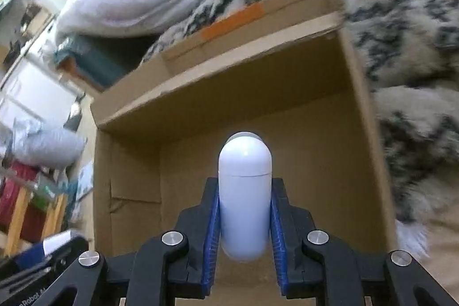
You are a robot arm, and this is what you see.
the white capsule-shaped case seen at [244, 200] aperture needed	2 centimetres
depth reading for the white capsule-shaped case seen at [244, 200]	10 centimetres
